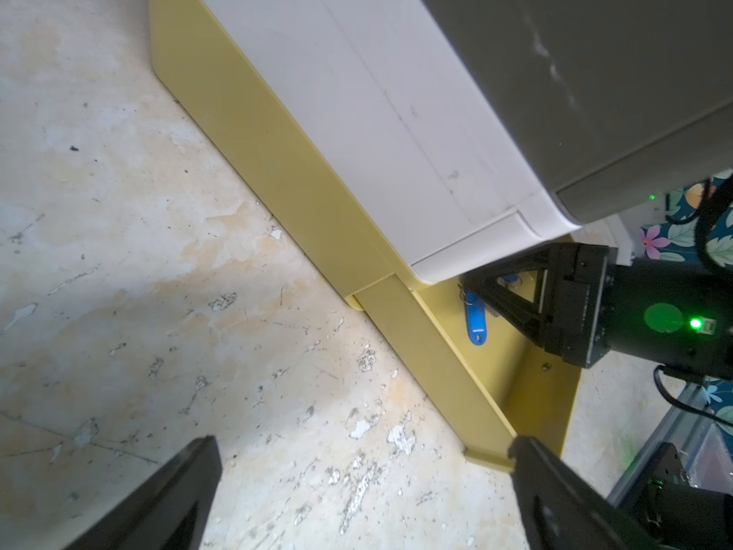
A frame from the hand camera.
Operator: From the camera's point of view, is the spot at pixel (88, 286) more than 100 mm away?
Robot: yep
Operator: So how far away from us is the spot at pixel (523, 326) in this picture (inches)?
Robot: 8.3 in from the camera.
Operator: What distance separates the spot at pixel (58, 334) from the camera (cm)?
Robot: About 14.1 cm from the camera.
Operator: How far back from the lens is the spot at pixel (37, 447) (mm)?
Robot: 129 mm or so.
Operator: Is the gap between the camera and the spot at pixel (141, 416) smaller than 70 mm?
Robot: nope
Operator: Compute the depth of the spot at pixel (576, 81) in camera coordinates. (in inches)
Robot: Maybe 2.9 in.
